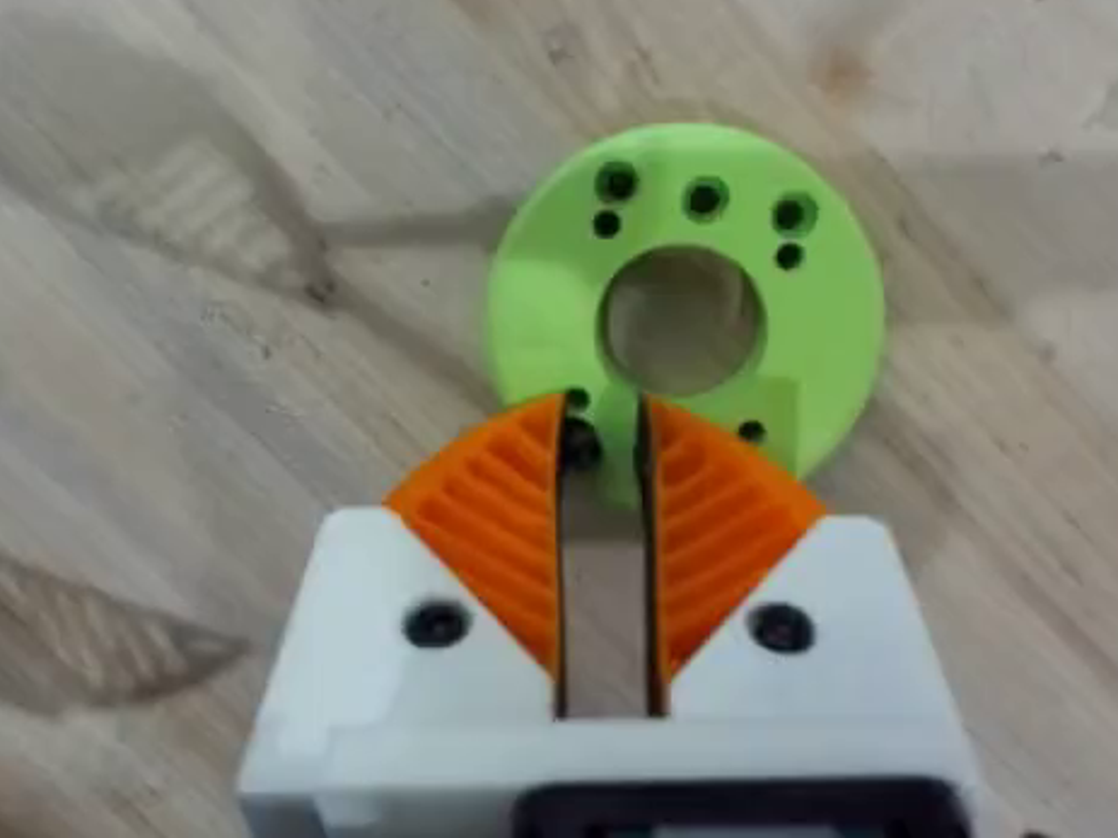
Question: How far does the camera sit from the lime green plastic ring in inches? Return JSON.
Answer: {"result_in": 6}

